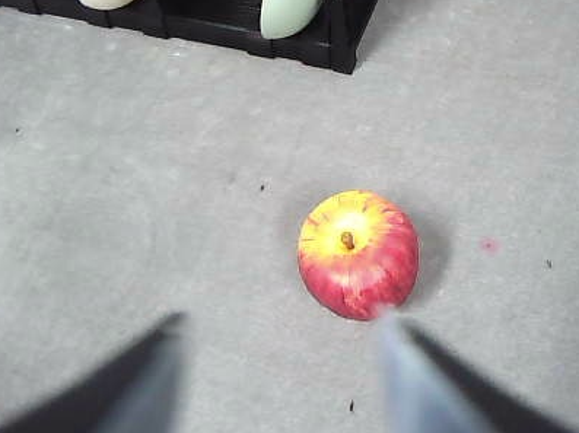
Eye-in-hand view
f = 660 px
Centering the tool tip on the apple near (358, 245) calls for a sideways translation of 36 mm right.
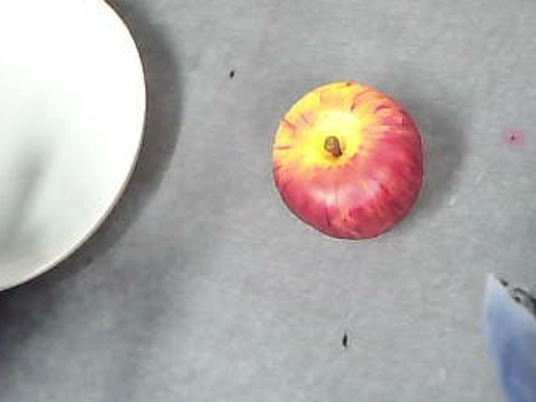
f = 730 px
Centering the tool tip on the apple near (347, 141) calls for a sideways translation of 44 mm right.
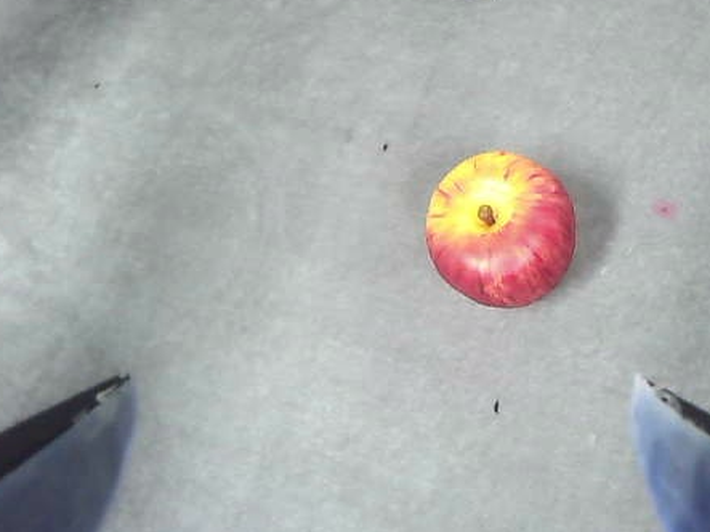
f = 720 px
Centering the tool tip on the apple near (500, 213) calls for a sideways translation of 47 mm right.
